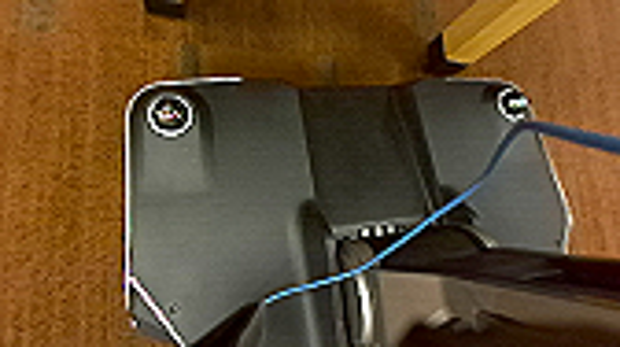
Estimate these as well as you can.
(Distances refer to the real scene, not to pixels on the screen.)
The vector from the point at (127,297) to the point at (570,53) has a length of 1.35 meters.
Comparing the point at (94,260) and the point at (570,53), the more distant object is the point at (570,53).
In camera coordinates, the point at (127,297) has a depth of 0.38 meters.
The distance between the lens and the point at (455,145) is 0.53 meters.
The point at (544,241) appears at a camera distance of 0.53 meters.
